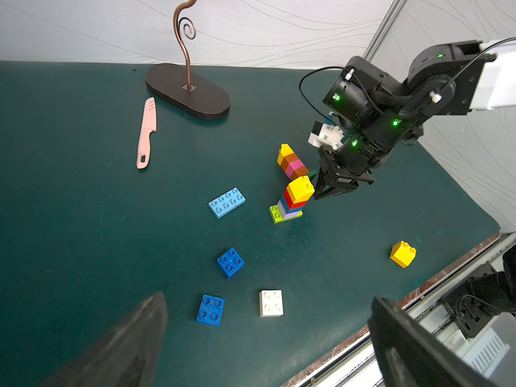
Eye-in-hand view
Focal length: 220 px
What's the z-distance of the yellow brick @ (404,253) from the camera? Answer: Approximately 42.6 centimeters.
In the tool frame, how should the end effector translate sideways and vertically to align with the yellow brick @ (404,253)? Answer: 26.8 centimeters to the right, then 21.2 centimeters down.
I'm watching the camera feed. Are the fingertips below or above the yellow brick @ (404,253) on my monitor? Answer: Below.
